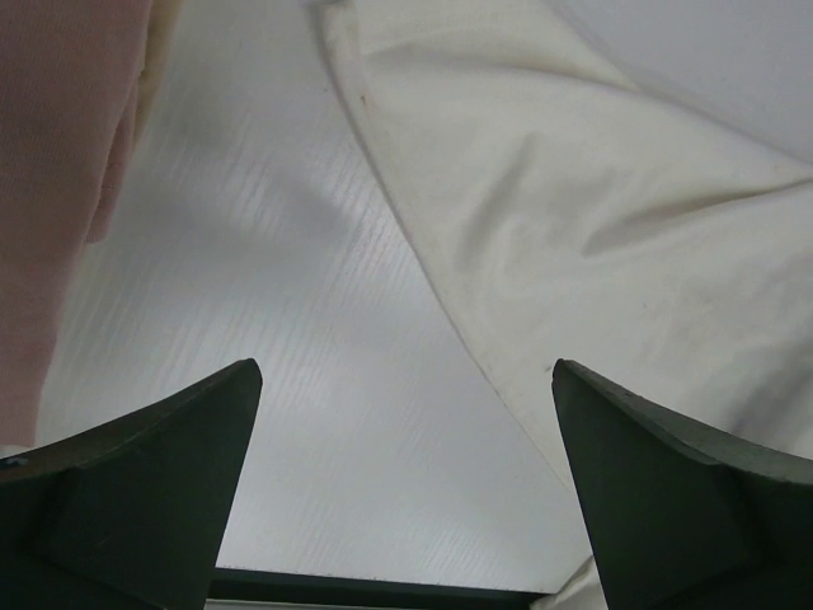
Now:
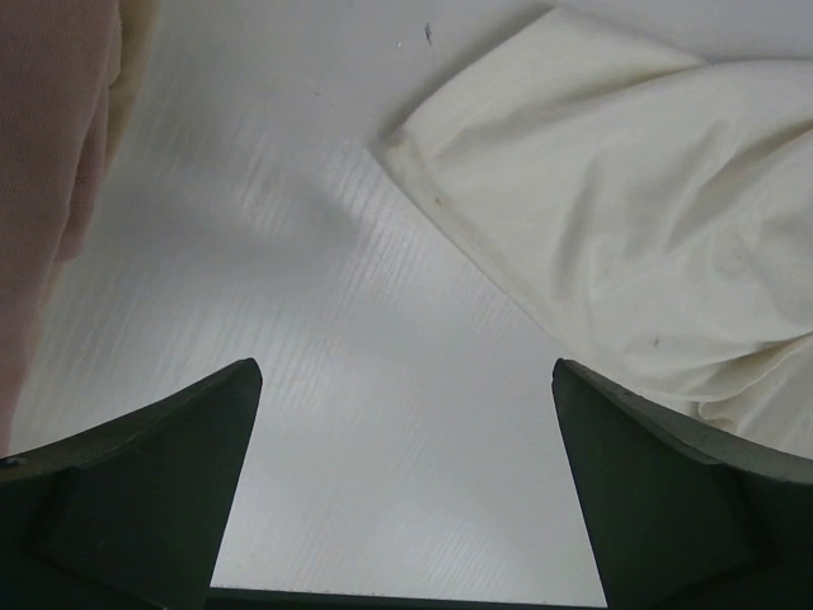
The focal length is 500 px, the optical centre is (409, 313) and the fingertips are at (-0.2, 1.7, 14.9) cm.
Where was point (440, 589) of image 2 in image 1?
[439, 574]
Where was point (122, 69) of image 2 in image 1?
[146, 65]
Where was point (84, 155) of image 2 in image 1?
[115, 142]
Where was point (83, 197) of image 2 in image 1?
[112, 181]
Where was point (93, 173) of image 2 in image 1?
[121, 159]
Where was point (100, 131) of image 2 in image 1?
[130, 120]
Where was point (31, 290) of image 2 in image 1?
[63, 267]
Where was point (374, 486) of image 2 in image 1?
[374, 474]
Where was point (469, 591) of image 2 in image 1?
[467, 577]
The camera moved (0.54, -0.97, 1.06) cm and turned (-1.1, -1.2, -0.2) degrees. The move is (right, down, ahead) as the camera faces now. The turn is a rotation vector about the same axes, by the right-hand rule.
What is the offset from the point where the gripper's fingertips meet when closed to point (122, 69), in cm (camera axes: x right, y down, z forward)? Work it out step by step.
Same point in image 1: (146, 65)
Lens distortion: small
Without the rotation = (146, 65) rotated by (1.1, 1.2, 0.2) degrees = (158, 55)
Disparity in x = 158 - 122 = 36 px
Pixels from centre = 158 - 409 = -251 px
Depth = (focal length * move right - pixels from centre * move ahead) / disparity = (500 * 0.54 - (-251) * 1.06) / 36 = (270 - (-266.06)) / 36 = 536.06 / 36 = 14.9 cm
Right of the camera: about -8.7 cm
Down from the camera: about -7.4 cm
From the fingertips = (right, down, depth) - fingertips = (-8.7, -7.4, 14.9) - (-0.2, 1.7, 14.9) = (-8.5, -9.1, 0.0) cm
Between the fingers? no
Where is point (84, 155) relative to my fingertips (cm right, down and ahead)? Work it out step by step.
Same point in image 1: (115, 142)
Lens distortion: small
Without the rotation = (115, 142) rotated by (1.1, 1.2, 0.2) degrees = (128, 132)
Disparity in x = 128 - 84 = 44 px
Pixels from centre = 128 - 409 = -281 px
Depth = (focal length * move right - pixels from centre * move ahead) / disparity = (500 * 0.54 - (-281) * 1.06) / 44 = (270 - (-297.86)) / 44 = 567.86 / 44 = 12.9 cm
Right of the camera = (x - centre x) * depth / focal length = (84 - 409) * 12.9 / 500 = -8.4 cm
Down from the camera = (y - centre y) * depth / focal length = (155 - 313) * 12.9 / 500 = -4.1 cm
From the fingertips = (right, down, depth) - fingertips = (-8.4, -4.1, 12.9) - (-0.2, 1.7, 14.9) = (-8.2, -5.8, -2.0) cm
Between the fingers? no
